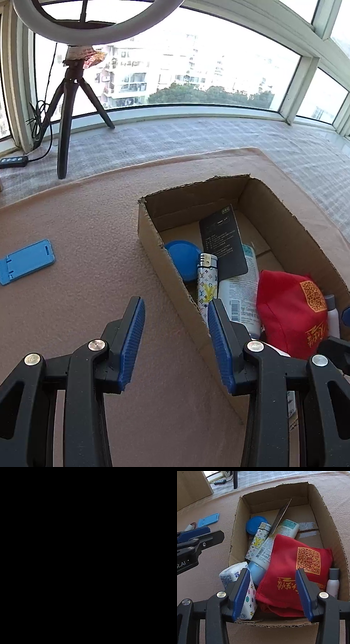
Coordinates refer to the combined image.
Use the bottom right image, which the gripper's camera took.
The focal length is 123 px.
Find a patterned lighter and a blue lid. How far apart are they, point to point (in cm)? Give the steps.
Patterned lighter: at (258, 541), depth: about 23.8 cm
Blue lid: at (254, 525), depth: about 26.2 cm
Difference in the image plane: about 3.6 cm
Depth difference = 26.2 - 23.8 = 2.4 cm
Distance = sqrt(difference in the image plane^2 + depth difference^2) = sqrt(3.6^2 + 2.4^2) = 4.3 cm
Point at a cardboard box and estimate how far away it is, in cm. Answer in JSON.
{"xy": [331, 525], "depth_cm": 18.2}
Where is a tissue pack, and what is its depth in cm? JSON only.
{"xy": [232, 572], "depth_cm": 14.1}
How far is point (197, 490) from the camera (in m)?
0.415
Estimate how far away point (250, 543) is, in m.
0.263
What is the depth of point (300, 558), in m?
0.165
